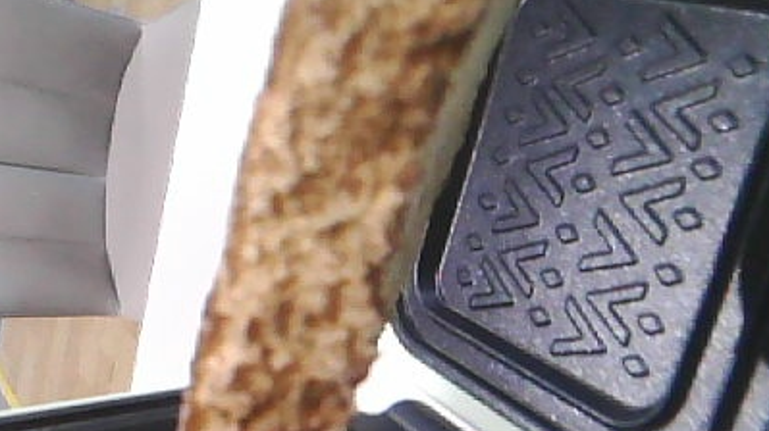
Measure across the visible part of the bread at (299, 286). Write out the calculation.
Actual size ≈ 1.5 cm
Opposite edges: (223, 261), (388, 315)
Size in the image = √((388 - 223)² + (315 - 261)²) = 174 px
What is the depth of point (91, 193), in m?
1.45
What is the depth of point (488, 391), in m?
0.27
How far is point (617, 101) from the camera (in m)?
0.25
